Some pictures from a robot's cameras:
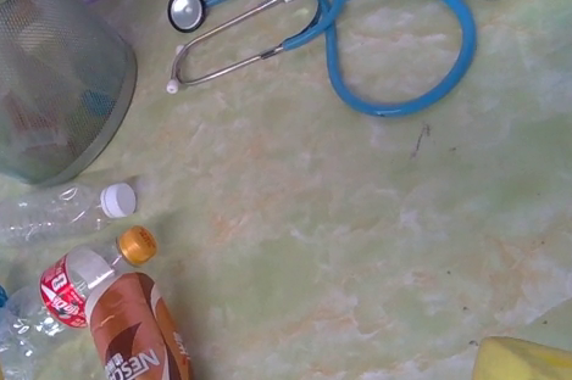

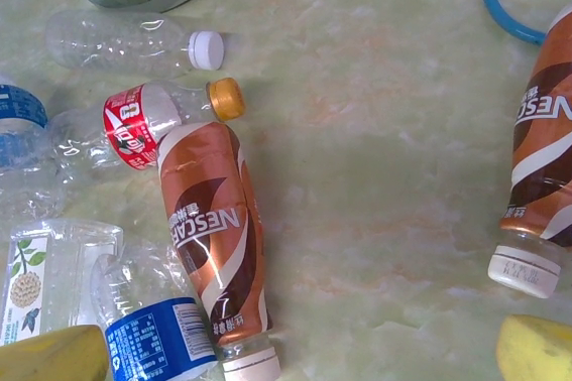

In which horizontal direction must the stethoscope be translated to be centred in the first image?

Right.

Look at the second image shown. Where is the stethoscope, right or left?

Right.

